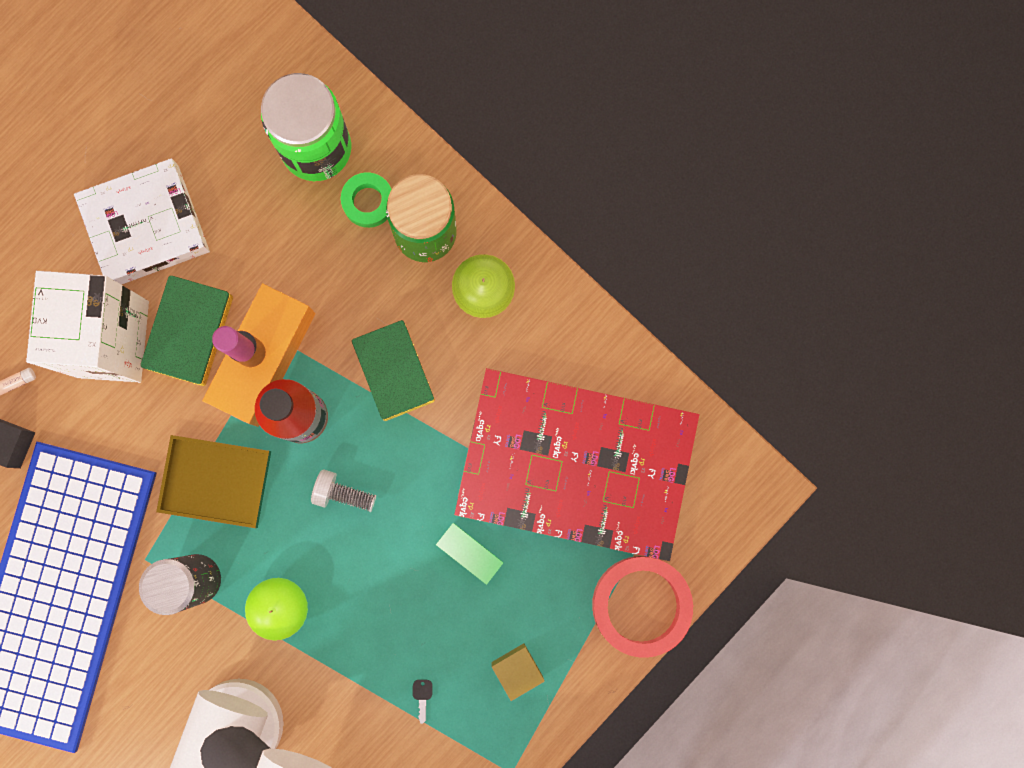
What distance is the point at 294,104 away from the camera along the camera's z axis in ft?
4.129

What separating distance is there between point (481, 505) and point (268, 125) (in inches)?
17.54

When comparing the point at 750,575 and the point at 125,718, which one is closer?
the point at 125,718

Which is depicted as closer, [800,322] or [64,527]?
[64,527]

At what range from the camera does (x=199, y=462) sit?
1.360m

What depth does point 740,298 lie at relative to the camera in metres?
2.290

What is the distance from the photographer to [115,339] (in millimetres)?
1268

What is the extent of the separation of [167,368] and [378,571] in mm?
310

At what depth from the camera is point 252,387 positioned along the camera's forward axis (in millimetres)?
1316

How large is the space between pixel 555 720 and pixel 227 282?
23.13 inches

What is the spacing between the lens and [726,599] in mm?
2239

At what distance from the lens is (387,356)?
53.08 inches

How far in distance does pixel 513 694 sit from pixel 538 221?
1.163 metres

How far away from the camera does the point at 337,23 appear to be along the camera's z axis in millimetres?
2322

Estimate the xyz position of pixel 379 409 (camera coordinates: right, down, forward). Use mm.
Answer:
(-140, 27, 1343)

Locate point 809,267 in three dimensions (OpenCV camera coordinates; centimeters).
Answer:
(53.7, -21.0, 229.8)
